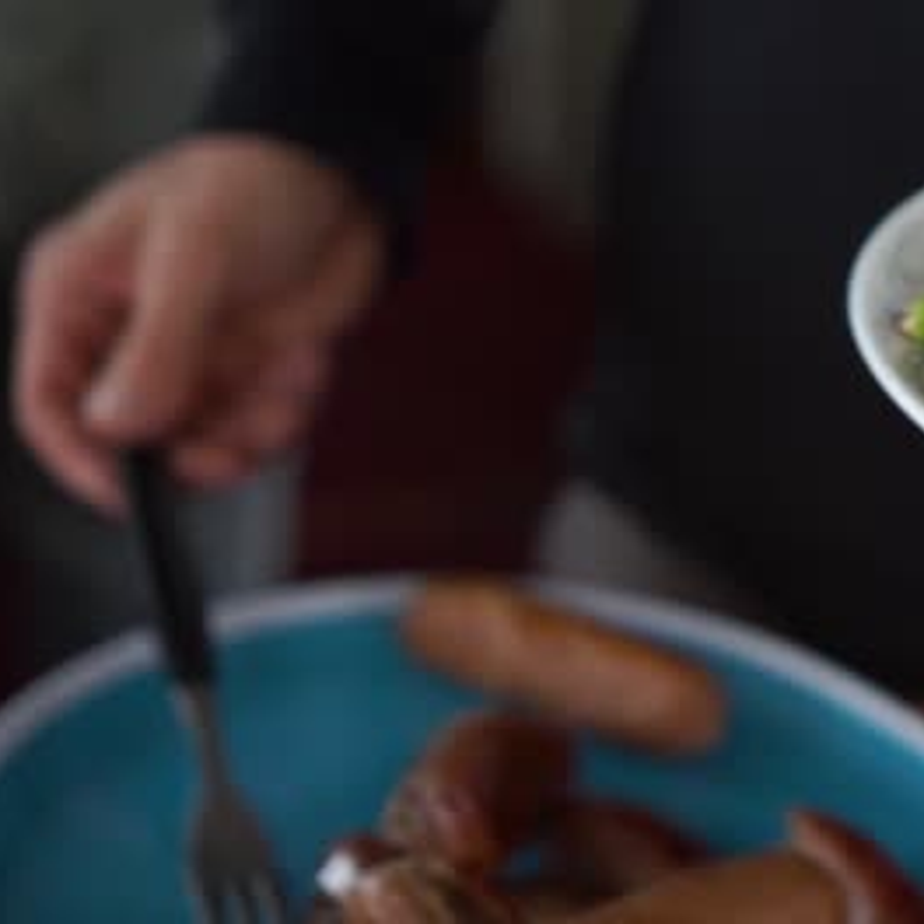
Q1. How far back from the lens is the grilled sausage located at x=565, y=666? A rough figure will do.
A1. roughly 35 inches

Q2. Before I go further, how long is the grilled sausage located at x=565, y=666? A rough figure will do.
A2. roughly 4 inches

Q3. Before the grasp: does the grilled sausage located at x=565, y=666 fit within a 2 inches grip aperture? (Y/N)
A3. Y

